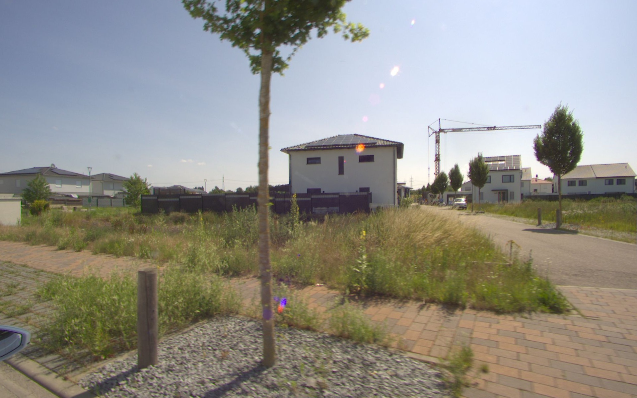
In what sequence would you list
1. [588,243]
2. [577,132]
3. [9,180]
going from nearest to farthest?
[588,243] < [577,132] < [9,180]

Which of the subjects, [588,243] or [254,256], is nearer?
[254,256]

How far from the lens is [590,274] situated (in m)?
5.94

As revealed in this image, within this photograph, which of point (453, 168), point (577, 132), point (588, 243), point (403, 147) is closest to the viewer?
point (588, 243)

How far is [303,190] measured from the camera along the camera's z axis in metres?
32.9

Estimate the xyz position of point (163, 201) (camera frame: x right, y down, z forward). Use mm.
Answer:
(-15634, -338, 32825)

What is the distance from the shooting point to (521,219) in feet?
79.0

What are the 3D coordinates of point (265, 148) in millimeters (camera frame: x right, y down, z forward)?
(-438, -448, 2683)

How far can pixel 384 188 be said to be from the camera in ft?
102

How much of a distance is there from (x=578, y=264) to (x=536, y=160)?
12369mm

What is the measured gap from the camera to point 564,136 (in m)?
16.2

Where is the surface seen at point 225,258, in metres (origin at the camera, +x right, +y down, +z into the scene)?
(-1.89, 1.04, 6.59)

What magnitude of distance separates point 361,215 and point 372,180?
6.65 meters

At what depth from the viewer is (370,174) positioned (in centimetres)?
3130

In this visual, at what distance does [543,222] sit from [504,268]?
1694cm

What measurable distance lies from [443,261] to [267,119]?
15.3 feet

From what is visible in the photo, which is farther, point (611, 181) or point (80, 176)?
point (611, 181)

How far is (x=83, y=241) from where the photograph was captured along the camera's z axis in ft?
33.4

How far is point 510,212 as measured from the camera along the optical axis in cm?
2974

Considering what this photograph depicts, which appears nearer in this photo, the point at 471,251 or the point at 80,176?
the point at 471,251

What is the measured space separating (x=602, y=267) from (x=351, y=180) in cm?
2551

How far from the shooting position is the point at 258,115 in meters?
2.59

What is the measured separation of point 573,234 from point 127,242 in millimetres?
16499
